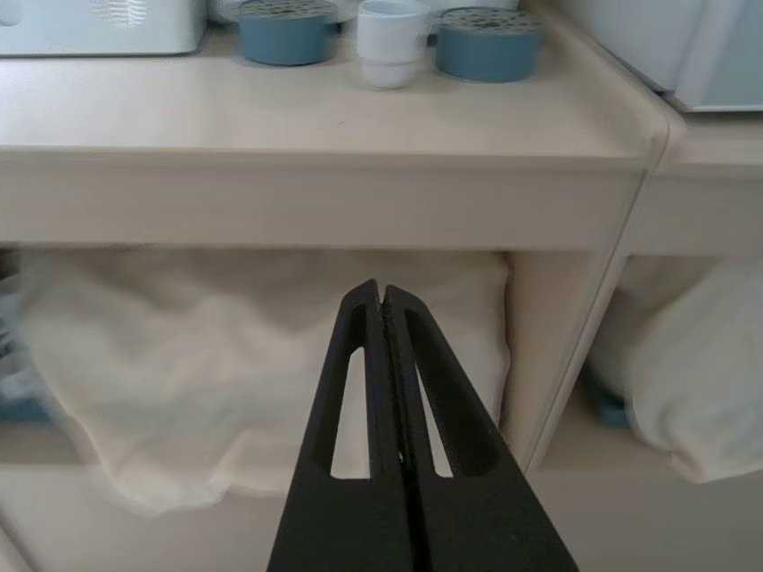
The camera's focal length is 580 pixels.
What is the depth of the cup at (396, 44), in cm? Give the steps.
Actual size: about 7.0 cm
Opposite edges: (356, 44), (425, 44)
Apparent size = 425 - 356 = 69 px
Distance = focal length * actual size / apparent size = 580 * 7.0 / 69 = 58.8 cm
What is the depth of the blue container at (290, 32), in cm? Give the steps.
Actual size: about 10.6 cm
Opposite edges: (238, 32), (331, 32)
Apparent size = 331 - 238 = 93 px
Distance = focal length * actual size / apparent size = 580 * 10.6 / 93 = 66.1 cm
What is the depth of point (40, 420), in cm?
88.5
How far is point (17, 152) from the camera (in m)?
0.504
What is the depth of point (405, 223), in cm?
55.7
